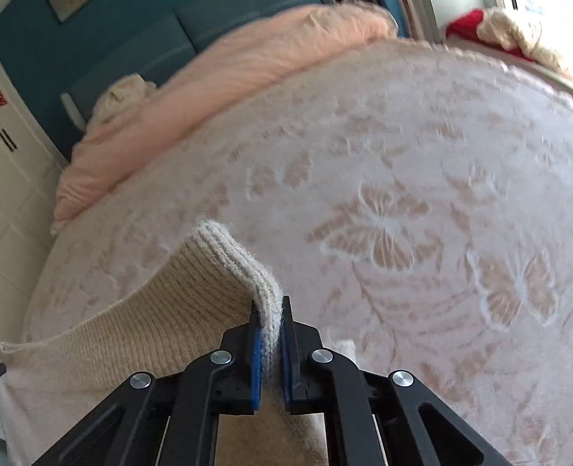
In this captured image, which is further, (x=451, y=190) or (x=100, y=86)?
(x=100, y=86)

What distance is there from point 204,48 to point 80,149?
97.7 centimetres

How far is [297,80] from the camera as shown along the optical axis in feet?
2.671

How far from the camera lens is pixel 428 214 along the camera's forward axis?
271mm

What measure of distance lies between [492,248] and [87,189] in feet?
3.765

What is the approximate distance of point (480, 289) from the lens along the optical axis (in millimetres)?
192

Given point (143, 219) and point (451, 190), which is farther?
point (143, 219)

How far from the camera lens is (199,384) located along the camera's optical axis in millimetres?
59

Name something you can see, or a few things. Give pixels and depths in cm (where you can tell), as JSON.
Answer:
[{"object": "bedspread", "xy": [437, 211], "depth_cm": 26.9}, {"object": "duvet", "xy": [227, 82], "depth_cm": 81.0}, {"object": "sweater", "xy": [143, 338]}, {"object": "headboard", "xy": [152, 35], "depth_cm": 114.7}]

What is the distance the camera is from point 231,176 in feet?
1.605

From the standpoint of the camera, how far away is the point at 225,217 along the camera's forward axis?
0.404m

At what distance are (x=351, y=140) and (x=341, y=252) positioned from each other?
0.780 feet

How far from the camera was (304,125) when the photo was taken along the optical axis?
0.531 m

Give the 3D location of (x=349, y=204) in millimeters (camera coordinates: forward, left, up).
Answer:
(327, -81, 37)

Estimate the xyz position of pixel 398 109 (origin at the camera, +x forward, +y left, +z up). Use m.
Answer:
(0.455, -0.230, 0.251)

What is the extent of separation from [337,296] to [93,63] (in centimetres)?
201.4

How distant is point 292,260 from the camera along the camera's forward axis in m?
0.300
